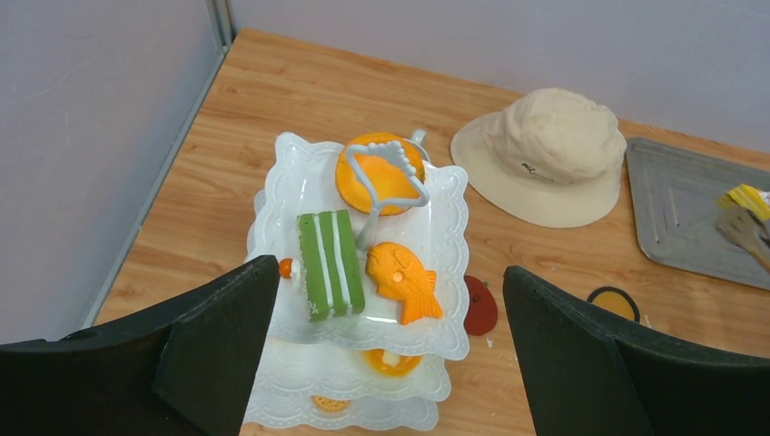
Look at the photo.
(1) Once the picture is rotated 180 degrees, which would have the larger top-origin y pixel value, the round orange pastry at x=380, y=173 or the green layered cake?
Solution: the round orange pastry
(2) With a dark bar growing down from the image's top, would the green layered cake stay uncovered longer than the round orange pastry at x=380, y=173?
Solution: yes
